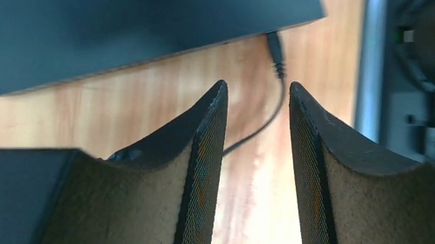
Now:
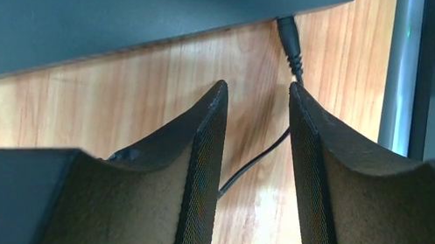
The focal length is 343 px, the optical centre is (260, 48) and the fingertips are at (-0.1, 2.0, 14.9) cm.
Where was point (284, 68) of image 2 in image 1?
[272, 73]
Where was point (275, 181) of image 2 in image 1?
[269, 166]
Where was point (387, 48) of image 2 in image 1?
[355, 55]
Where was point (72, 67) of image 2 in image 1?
[100, 78]
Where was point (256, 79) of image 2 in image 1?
[251, 82]
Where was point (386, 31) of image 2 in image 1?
[354, 41]
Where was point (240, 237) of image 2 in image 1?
[239, 214]
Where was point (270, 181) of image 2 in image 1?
[264, 166]
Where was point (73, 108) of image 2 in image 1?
[102, 111]
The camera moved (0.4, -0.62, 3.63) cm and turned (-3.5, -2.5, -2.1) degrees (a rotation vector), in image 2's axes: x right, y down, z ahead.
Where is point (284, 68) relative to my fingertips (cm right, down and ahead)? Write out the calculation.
Match in image 1: (272, 73)
Lens distortion: small
Without the rotation = (272, 73) rotated by (3.5, 2.5, 2.1) degrees = (286, 53)
Disparity in y = 53 - 68 = -15 px
Pixels from centre = 53 - 48 = 5 px
Depth = (focal length * move down - pixels from centre * move ahead) / disparity = (343 * (-0.62) - 5 * 3.63) / (-15) = (-212.66 - 18.15) / (-15) = -230.81 / (-15) = 15.4 cm
Right of the camera = (x - centre x) * depth / focal length = (284 - 260) * 15.4 / 343 = 1.1 cm
Down from the camera = (y - centre y) * depth / focal length = (68 - 48) * 15.4 / 343 = 0.9 cm
From the fingertips = (right, down, depth) - fingertips = (1.1, 0.9, 15.4) - (-0.1, 2.0, 14.9) = (1.2, -1.1, 0.5) cm
Would closing now pinch that exact spot? maybe
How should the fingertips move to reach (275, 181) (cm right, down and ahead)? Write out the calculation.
Match in image 1: (269, 166)
Lens distortion: small
Without the rotation = (269, 166) rotated by (3.5, 2.5, 2.1) degrees = (280, 144)
Disparity in y = 144 - 181 = -37 px
Pixels from centre = 144 - 48 = 96 px
Depth = (focal length * move down - pixels from centre * move ahead) / disparity = (343 * (-0.62) - 96 * 3.63) / (-37) = (-212.66 - 348.48) / (-37) = -561.14 / (-37) = 15.2 cm
Right of the camera = (x - centre x) * depth / focal length = (275 - 260) * 15.2 / 343 = 0.7 cm
Down from the camera = (y - centre y) * depth / focal length = (181 - 48) * 15.2 / 343 = 5.9 cm
From the fingertips = (right, down, depth) - fingertips = (0.7, 5.9, 15.2) - (-0.1, 2.0, 14.9) = (0.8, 3.9, 0.3) cm
Would closing now pinch that exact spot? no
